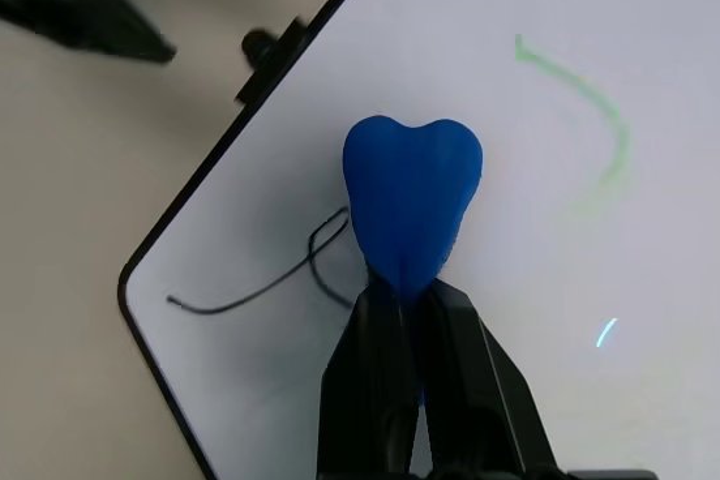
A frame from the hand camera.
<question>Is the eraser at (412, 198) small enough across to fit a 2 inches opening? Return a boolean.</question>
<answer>True</answer>
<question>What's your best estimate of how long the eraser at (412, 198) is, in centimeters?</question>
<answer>It comes to about 4.1 centimeters.</answer>
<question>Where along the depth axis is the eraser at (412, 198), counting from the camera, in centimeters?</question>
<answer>11.9 centimeters from the camera.</answer>
